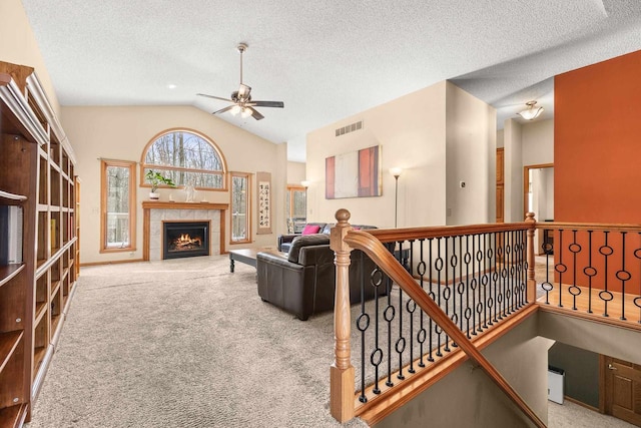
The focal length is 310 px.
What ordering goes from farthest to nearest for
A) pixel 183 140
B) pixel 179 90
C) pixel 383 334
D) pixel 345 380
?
pixel 183 140 → pixel 179 90 → pixel 383 334 → pixel 345 380

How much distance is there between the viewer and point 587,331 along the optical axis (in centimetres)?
303

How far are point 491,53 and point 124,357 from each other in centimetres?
489

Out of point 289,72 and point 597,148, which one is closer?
point 597,148

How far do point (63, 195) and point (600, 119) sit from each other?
6147 millimetres

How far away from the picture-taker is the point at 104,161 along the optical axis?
634 centimetres

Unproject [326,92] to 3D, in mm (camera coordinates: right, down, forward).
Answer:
(98, -2164, 5453)

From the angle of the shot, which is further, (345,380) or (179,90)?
(179,90)

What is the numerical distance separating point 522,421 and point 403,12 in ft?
14.0

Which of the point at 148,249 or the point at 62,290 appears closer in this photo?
the point at 62,290

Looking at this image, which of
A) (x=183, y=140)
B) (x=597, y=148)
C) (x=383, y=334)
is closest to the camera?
(x=383, y=334)

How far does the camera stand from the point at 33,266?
157cm

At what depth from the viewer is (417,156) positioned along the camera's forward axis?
498 centimetres

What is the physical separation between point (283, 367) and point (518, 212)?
21.1 ft

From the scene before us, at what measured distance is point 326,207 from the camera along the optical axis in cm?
704

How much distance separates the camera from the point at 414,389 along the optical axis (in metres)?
1.82

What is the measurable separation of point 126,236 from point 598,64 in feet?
28.0

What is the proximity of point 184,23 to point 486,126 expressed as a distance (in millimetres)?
4944

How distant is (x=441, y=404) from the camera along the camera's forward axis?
2025mm

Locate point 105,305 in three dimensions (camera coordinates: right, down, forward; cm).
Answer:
(-248, 105, 352)

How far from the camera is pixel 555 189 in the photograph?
13.7 ft

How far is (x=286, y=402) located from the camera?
68.1 inches

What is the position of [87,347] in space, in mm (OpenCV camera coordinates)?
(-1856, 1061, 2434)
